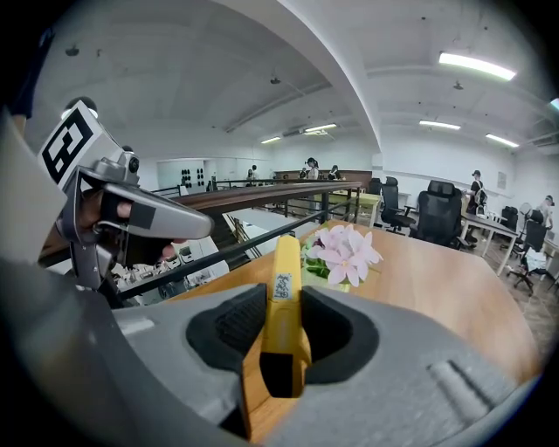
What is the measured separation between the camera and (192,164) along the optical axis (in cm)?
507.6

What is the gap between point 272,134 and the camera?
5547 millimetres

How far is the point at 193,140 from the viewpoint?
434.0 cm

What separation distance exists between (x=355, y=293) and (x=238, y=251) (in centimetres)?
43.8

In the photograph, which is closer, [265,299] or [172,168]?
[265,299]

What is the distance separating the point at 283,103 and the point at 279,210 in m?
3.232

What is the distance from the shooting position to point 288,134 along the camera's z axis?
5.031m

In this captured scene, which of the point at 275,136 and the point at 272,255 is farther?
the point at 275,136

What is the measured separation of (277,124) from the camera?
4.740 m

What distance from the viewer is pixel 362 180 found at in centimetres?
451.8

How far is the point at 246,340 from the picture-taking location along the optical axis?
7.3 cm

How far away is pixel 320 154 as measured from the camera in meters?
5.287

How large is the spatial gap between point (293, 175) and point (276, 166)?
1.022m

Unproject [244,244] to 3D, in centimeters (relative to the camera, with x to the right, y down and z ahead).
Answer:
(-16.1, 10.3, 53.6)

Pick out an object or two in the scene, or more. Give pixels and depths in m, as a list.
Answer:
- yellow utility knife [282,300]: 0.104 m

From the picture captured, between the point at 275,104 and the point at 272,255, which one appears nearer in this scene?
the point at 272,255

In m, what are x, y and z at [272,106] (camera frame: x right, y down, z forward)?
(-0.324, -3.560, 3.378)

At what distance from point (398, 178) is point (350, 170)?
1.832 meters
